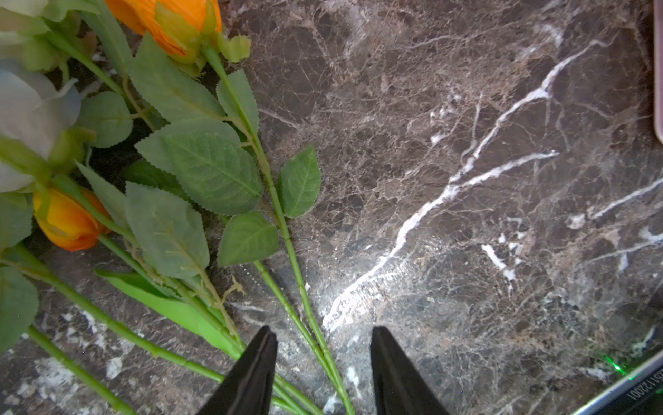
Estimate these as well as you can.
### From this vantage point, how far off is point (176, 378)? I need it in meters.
0.184 meters

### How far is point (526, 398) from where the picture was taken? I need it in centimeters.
20.3 centimeters

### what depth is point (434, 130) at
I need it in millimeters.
179 millimeters

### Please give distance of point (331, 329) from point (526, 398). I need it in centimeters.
18.4 centimeters

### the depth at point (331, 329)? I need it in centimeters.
18.8 centimeters

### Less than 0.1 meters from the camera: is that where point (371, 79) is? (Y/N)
N

